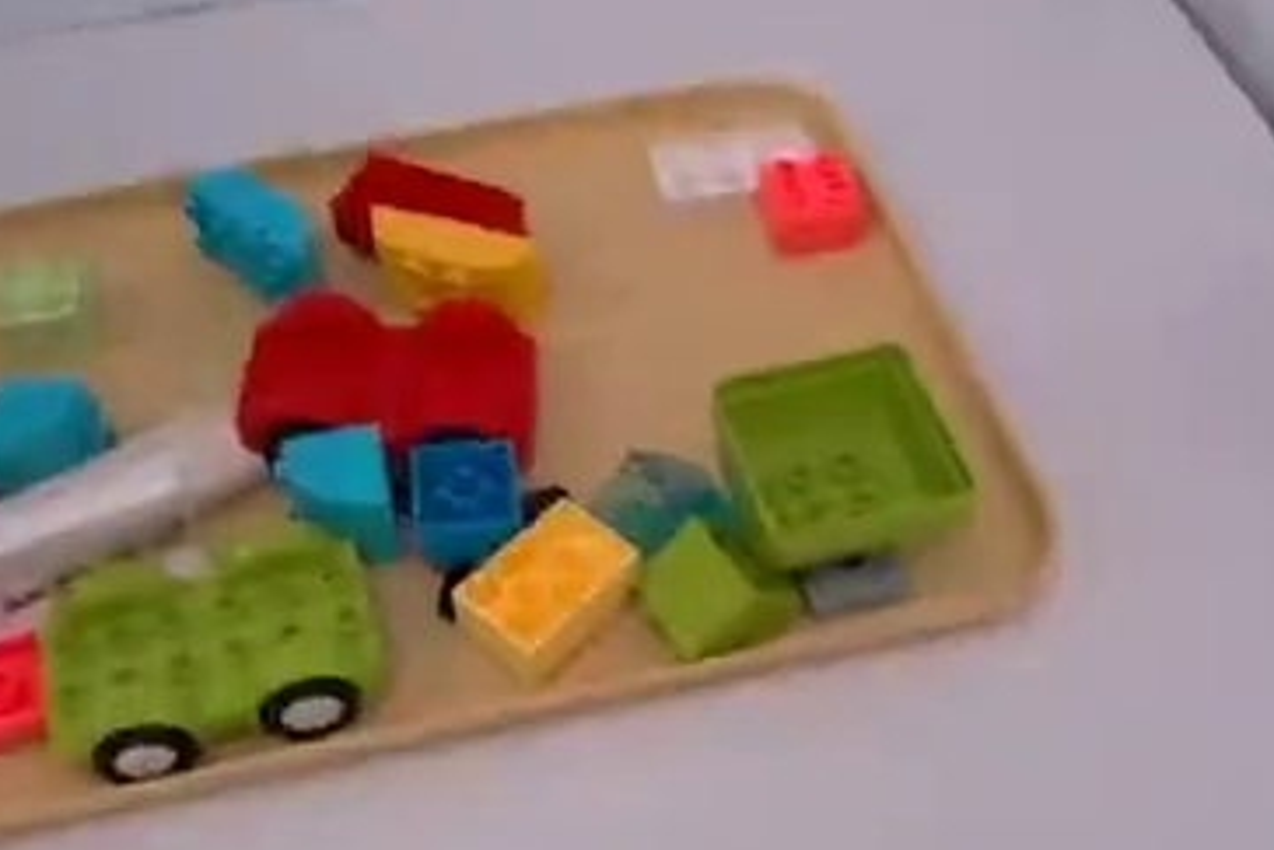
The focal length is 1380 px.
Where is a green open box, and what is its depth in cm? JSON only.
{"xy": [845, 463], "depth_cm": 42.8}
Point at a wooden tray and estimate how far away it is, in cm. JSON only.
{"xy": [663, 124], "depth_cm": 55.7}
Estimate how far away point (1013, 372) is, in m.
0.48
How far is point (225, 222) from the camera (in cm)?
49.4
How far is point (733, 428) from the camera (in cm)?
41.1
